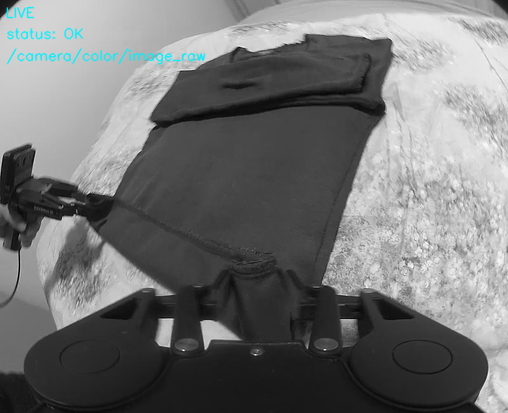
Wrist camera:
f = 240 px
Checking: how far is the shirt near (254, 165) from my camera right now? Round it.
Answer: I'd say 10 in.
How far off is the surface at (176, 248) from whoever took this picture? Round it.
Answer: It's about 10 in away.
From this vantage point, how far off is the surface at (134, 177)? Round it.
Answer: 14 in from the camera.
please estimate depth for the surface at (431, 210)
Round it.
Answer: It's about 6 in away.
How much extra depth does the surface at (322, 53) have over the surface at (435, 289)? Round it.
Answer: Just about 6 in.
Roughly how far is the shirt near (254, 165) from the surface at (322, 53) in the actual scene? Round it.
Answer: Somewhere around 9 in.
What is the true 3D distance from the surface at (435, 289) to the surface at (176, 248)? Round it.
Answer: I'd say 10 in.
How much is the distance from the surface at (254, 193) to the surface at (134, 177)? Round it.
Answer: Roughly 10 in in a straight line.
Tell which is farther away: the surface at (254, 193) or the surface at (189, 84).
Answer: The surface at (189, 84).
